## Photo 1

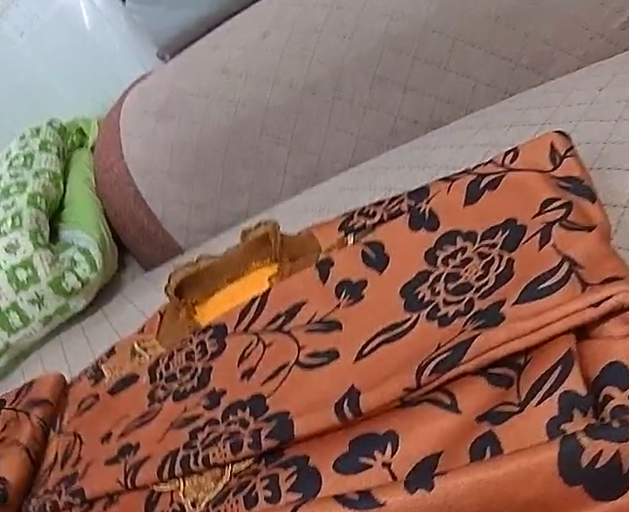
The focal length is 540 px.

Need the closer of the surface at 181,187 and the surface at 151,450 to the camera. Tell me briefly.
Pretty sure it's the surface at 151,450.
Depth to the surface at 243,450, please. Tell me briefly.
The depth is 0.258 metres.
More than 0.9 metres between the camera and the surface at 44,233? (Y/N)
N
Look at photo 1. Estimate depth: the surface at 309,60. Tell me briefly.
Approximately 0.576 metres.
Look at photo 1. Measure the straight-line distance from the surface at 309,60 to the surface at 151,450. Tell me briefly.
Roughly 0.445 metres.
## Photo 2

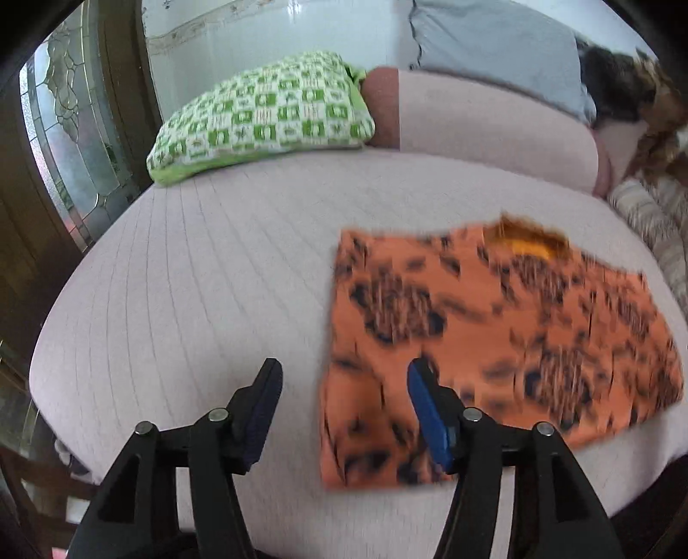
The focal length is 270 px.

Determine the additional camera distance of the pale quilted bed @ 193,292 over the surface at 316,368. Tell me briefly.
It's 0.064 metres farther away.
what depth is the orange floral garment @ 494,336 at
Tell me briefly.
I'd say 0.184 metres.
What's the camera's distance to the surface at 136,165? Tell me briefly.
Roughly 0.708 metres from the viewpoint.
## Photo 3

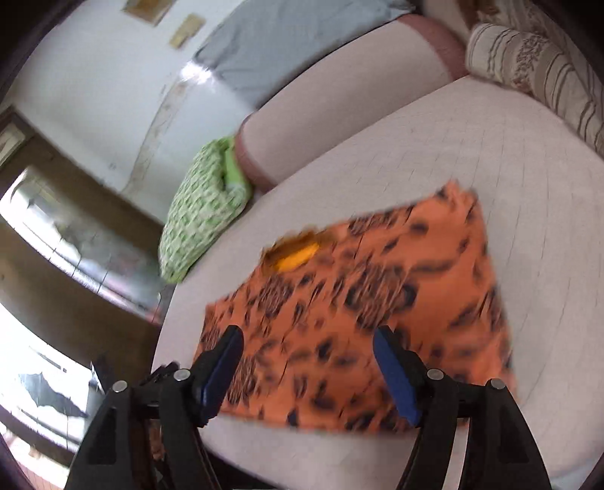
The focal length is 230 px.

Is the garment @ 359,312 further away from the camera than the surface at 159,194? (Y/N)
N
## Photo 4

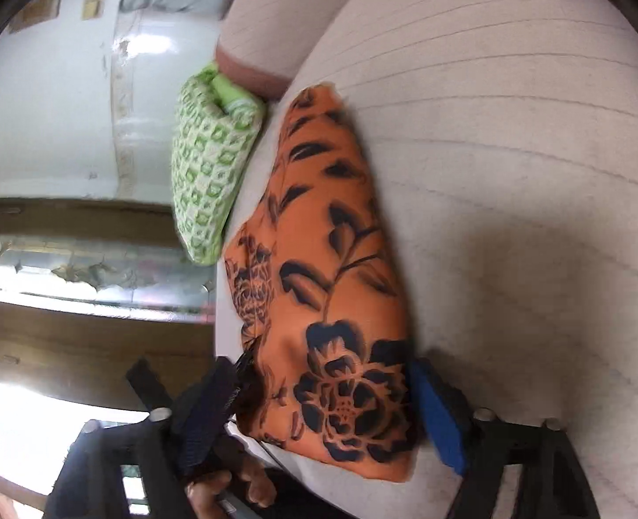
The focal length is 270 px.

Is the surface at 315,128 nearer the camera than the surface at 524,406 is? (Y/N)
N
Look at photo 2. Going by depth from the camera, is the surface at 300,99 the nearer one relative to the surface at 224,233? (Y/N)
N
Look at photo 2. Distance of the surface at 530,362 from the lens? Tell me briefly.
I'd estimate 0.164 metres.
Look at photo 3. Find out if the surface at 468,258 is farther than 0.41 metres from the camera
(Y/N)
N
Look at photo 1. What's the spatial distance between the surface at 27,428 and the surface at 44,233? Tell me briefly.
That's roughly 0.314 metres.
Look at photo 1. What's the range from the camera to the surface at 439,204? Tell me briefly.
I'd estimate 0.347 metres.
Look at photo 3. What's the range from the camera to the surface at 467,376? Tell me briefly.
The camera is 0.125 metres from the surface at 467,376.
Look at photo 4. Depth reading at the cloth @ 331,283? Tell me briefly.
The depth is 0.132 metres.
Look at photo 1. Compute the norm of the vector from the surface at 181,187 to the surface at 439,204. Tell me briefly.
Roughly 0.390 metres in a straight line.
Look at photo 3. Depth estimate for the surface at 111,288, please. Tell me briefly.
The camera is 0.986 metres from the surface at 111,288.
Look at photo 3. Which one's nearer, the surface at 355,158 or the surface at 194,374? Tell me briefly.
The surface at 194,374 sits closer.
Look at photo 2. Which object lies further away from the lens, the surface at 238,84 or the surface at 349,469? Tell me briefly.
The surface at 238,84, it's more distant.
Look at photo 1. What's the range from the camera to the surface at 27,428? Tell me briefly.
Approximately 0.387 metres.
